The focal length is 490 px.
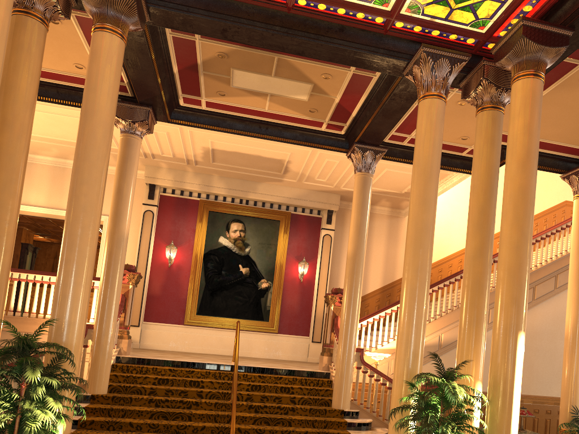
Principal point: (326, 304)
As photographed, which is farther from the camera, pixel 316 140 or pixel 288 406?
pixel 316 140

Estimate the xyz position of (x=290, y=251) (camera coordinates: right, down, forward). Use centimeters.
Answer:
(-108, -152, 1395)

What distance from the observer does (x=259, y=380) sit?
953 centimetres

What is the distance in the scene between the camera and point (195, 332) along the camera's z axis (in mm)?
13298

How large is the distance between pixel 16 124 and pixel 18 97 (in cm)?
29

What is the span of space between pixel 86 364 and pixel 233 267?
16.7 feet

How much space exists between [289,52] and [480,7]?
2.41 meters

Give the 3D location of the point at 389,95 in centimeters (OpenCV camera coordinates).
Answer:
(88, -316, 743)

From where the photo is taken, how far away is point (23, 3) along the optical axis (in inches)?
207

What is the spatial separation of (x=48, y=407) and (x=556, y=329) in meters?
10.7

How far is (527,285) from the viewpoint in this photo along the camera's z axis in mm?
5452

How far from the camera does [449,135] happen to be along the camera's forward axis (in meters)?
9.24

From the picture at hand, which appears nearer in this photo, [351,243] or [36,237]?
[351,243]

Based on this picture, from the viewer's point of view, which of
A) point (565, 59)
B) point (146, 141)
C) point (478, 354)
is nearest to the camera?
point (478, 354)

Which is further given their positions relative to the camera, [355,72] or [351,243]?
[351,243]

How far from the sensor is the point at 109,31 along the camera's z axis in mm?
5436

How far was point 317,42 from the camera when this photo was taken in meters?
6.22

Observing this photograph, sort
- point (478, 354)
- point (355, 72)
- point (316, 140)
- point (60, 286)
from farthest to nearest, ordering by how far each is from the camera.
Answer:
point (316, 140) > point (355, 72) > point (478, 354) > point (60, 286)

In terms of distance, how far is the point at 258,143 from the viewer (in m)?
10.8

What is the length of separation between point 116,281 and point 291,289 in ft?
20.1

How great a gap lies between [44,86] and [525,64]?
25.9 ft

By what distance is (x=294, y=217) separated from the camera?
14.0 metres

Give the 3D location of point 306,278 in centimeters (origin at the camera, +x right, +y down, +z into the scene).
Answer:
(-62, -75, 1401)
